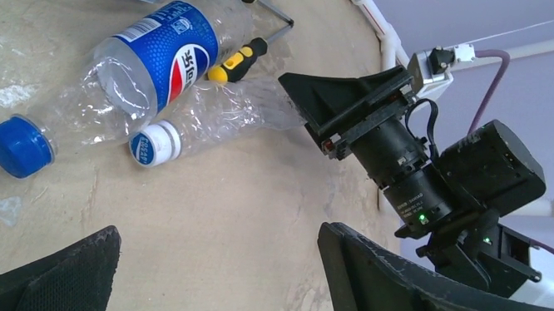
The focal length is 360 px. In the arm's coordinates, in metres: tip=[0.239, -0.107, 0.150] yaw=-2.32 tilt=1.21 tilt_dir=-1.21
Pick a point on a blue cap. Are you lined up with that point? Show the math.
Blue cap: at (15, 140)
Where the gripper would land if lowered vertically: (67, 225)
Error right in the picture ≈ -0.050 m
Error up in the picture ≈ 0.042 m
Picture right, in the arm's axes = (cos(yaw), sin(yaw)) = (cos(-2.32), sin(-2.32)) = (-0.681, -0.732)
Picture up, in the arm's axes = (-sin(yaw), cos(yaw)) = (0.732, -0.681)
Move = error right * picture right + error up * picture up = -0.050 * (-0.681, -0.732) + 0.042 * (0.732, -0.681) = (0.065, 0.008) m
New position = tip + move = (0.239, -0.107) + (0.065, 0.008) = (0.304, -0.099) m
Length of the move = sqrt(0.065^2 + 0.008^2) = 0.065 m
Lined up (within 0.02 m)? 0.065 >= 0.02, so no
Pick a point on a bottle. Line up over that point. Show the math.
Bottle: at (147, 62)
Where the gripper would land if lowered vertically: (67, 225)
Error right in the picture ≈ 0.013 m
Error up in the picture ≈ 0.102 m
Picture right, in the arm's axes = (cos(yaw), sin(yaw)) = (cos(-2.32), sin(-2.32)) = (-0.681, -0.732)
Picture up, in the arm's axes = (-sin(yaw), cos(yaw)) = (0.732, -0.681)
Move = error right * picture right + error up * picture up = 0.013 * (-0.681, -0.732) + 0.102 * (0.732, -0.681) = (0.066, -0.079) m
New position = tip + move = (0.239, -0.107) + (0.066, -0.079) = (0.305, -0.186) m
Length of the move = sqrt(0.066^2 + (-0.079)^2) = 0.103 m
Lined up to begin with (within 0.02 m)? 0.103 >= 0.02, so no
